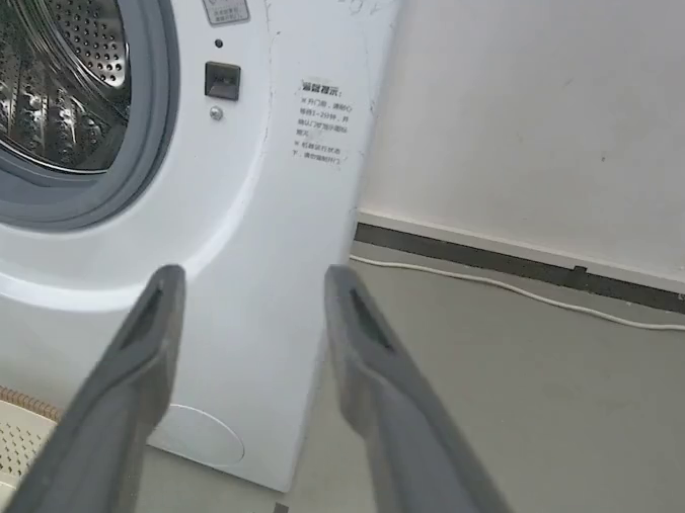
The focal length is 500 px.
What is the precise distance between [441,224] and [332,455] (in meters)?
0.47

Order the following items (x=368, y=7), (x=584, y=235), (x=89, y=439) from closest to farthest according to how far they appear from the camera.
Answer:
(x=89, y=439) → (x=368, y=7) → (x=584, y=235)

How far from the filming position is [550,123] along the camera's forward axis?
806 mm

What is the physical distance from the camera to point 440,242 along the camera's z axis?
3.115ft

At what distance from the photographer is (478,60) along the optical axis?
0.77 metres

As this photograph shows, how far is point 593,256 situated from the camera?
919mm

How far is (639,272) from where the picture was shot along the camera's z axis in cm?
91.4

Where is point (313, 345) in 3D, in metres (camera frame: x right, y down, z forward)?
(-0.024, 0.070, 0.398)

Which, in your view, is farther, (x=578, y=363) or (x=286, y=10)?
(x=578, y=363)

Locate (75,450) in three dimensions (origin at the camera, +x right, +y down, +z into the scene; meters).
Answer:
(-0.037, 0.028, 0.064)

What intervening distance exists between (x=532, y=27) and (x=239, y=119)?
57.9 centimetres

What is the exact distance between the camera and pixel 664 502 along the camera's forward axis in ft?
2.23

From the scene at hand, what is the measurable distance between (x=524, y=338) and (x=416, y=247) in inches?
9.29

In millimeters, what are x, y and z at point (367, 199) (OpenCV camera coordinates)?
(41, -104, 935)

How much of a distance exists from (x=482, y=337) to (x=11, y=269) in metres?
0.68

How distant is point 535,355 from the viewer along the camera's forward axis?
2.716 ft

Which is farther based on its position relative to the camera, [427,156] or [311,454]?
[427,156]

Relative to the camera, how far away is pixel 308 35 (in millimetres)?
259

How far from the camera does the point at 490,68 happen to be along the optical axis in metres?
0.77

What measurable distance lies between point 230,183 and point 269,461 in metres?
0.33

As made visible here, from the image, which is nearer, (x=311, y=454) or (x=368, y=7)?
(x=368, y=7)

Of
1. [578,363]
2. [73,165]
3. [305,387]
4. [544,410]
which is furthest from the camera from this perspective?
[578,363]

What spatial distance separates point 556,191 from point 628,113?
0.475ft
